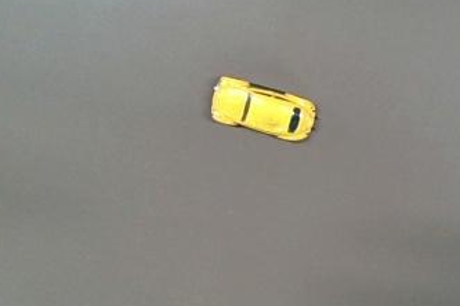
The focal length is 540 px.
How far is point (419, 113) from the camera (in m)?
0.56
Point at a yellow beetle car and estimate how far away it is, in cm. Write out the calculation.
Pixel: (247, 105)
Edge pixels: (213, 96), (314, 122)
Size in the image = sqrt((314 - 213)**2 + (122 - 96)**2) = 104 px
Physical size ~ 10.5 cm
Depth = focal length * physical size / size in the image = 540 * 10.5 / 104 = 54.5 cm
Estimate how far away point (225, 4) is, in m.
0.55
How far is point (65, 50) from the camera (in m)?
0.56
